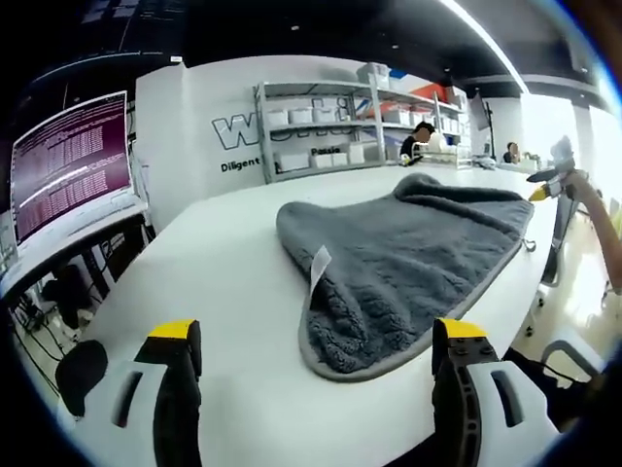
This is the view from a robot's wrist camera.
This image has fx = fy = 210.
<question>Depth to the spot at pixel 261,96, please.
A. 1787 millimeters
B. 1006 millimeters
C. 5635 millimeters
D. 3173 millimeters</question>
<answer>A</answer>
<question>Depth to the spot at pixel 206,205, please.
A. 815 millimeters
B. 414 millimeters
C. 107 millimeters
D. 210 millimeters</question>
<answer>A</answer>
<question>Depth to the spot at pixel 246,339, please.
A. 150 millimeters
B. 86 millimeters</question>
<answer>A</answer>
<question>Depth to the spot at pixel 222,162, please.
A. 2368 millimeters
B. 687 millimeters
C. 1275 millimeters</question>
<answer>A</answer>
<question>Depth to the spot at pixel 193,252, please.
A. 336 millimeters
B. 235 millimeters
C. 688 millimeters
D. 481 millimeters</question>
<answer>A</answer>
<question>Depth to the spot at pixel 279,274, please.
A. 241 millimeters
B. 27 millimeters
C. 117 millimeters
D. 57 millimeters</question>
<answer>A</answer>
